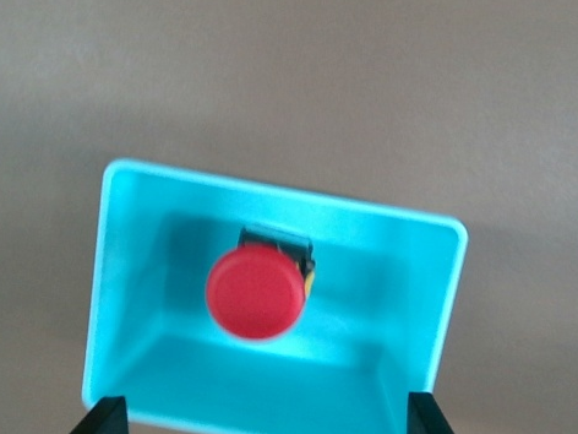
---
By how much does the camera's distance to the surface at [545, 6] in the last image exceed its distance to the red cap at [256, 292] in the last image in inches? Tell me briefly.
by 2 inches

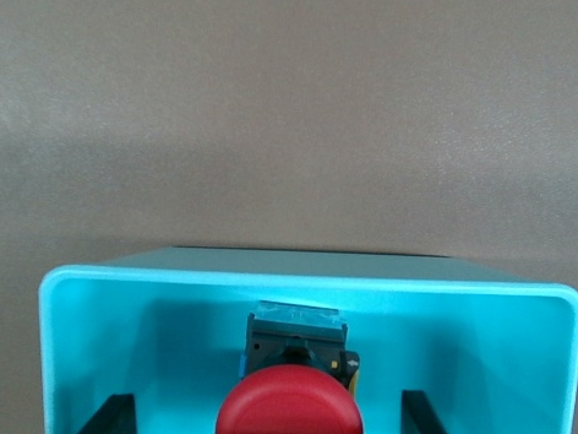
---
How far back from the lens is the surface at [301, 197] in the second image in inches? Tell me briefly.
The depth is 7 inches.

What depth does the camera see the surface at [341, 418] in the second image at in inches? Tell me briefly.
Estimated at 5 inches.

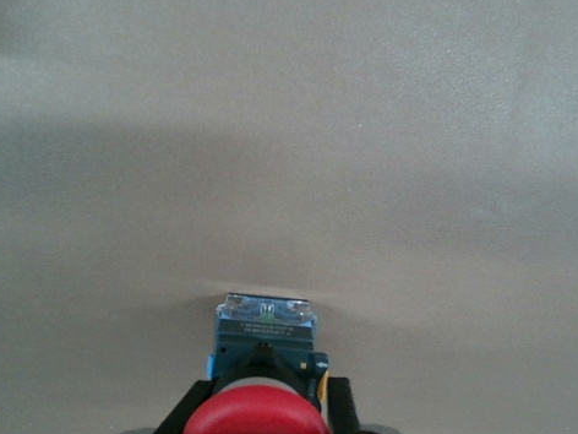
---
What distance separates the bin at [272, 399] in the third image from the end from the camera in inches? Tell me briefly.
9 inches from the camera.

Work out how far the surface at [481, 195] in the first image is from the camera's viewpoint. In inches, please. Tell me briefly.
That's 10 inches.

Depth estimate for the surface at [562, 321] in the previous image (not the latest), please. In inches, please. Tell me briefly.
I'd estimate 5 inches.

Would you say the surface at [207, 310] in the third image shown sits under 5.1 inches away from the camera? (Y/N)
N

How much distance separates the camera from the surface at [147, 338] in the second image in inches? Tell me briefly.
The depth is 7 inches.

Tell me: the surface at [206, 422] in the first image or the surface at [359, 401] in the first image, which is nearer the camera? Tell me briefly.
The surface at [206, 422] in the first image, I think.

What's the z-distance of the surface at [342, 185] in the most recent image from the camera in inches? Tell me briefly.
Maybe 7 inches.

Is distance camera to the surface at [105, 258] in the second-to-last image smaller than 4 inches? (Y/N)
N

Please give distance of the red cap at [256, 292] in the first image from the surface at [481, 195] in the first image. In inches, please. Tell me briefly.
They're about 5 inches apart.

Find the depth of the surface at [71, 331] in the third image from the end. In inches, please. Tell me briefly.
11 inches from the camera.

